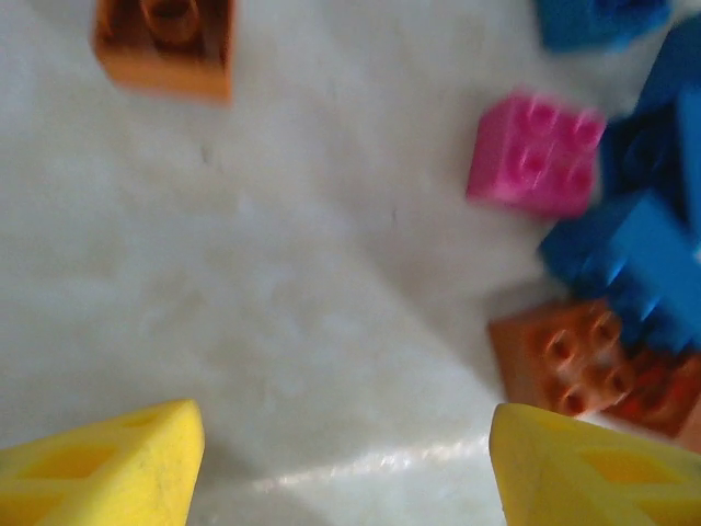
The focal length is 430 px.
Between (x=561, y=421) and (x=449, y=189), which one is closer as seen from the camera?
(x=561, y=421)

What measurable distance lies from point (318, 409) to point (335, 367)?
0.53 inches

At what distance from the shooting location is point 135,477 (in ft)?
0.216

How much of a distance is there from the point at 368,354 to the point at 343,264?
0.029m

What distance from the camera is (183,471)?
0.277ft

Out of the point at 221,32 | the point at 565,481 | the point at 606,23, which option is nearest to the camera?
the point at 565,481

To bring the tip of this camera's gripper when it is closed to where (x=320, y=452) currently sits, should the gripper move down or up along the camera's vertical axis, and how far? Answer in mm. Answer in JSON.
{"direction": "down", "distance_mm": 22}

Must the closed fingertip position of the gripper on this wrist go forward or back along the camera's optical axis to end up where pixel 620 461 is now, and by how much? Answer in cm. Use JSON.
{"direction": "back", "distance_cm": 2.3}

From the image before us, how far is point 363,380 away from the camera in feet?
0.438

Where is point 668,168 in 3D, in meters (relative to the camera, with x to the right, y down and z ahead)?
(0.102, -0.031, 0.133)

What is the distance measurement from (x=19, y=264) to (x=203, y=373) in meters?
0.057

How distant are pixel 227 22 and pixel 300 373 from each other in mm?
98

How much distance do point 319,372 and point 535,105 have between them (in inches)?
4.00

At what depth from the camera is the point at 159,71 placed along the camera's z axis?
0.110 metres

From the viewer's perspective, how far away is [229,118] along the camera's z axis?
12.8 cm

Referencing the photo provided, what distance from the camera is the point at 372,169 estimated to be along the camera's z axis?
0.451ft

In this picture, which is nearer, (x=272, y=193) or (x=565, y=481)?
(x=565, y=481)

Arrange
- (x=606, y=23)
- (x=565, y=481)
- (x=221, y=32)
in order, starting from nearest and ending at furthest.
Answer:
(x=565, y=481), (x=221, y=32), (x=606, y=23)

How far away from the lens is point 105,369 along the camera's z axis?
11.8 cm

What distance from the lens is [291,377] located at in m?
0.129

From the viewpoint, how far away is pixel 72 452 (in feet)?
0.232

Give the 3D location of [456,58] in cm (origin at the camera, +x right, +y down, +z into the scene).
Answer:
(3.8, -7.1, 14.6)

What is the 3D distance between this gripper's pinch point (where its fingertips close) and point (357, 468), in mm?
47

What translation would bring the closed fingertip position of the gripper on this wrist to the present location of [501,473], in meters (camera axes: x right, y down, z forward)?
(0.032, 0.009, -0.005)

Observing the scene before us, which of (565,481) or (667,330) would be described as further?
(667,330)

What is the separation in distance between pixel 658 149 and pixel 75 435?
0.566ft

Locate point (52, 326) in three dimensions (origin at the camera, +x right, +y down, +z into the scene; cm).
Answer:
(-7.9, 1.6, 11.6)
